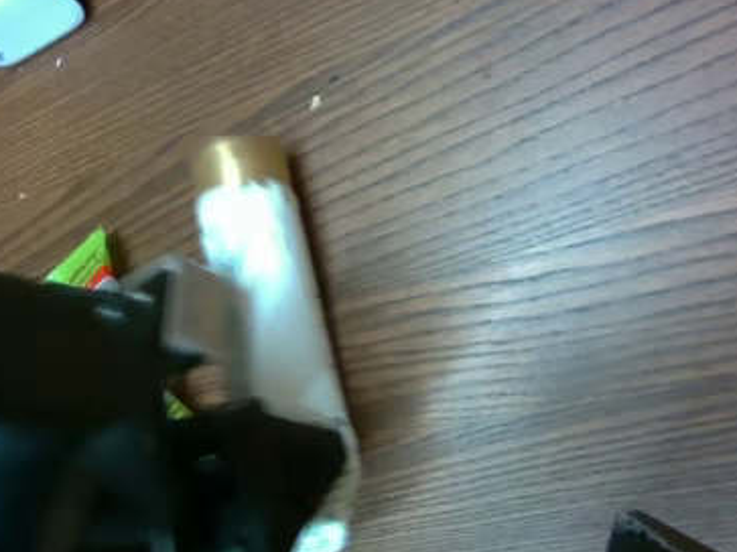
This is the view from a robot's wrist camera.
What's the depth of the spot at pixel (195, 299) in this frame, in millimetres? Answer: About 263 mm from the camera.
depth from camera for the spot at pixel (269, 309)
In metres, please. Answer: 0.302 m or so.
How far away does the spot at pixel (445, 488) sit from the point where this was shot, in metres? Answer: The spot at pixel (445, 488) sits about 0.322 m away.
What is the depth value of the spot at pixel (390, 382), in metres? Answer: The depth is 0.332 m.
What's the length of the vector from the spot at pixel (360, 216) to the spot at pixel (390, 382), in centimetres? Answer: I'd say 8.6 cm.
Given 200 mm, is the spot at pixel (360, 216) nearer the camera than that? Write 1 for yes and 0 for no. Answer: 0
